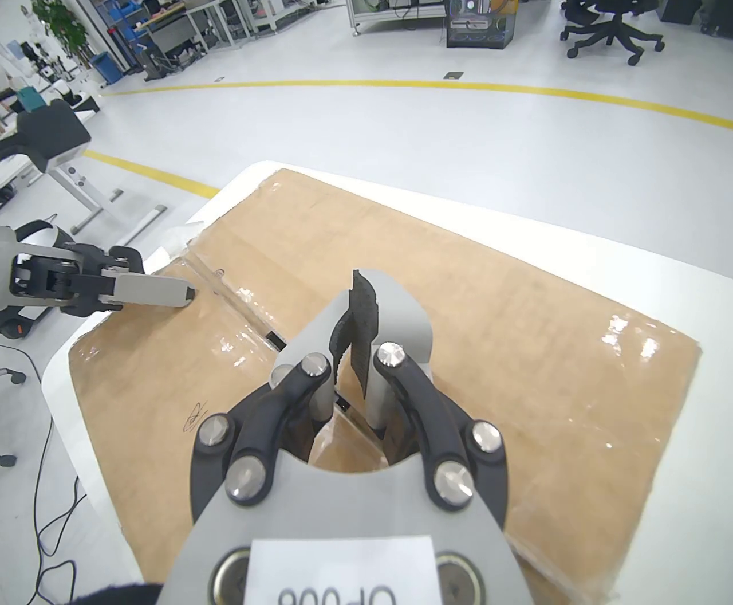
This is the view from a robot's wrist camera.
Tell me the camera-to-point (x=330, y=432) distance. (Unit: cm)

13.4

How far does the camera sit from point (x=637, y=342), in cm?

11.5

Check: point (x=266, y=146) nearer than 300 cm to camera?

Yes

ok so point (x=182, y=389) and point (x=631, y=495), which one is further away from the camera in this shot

point (x=182, y=389)

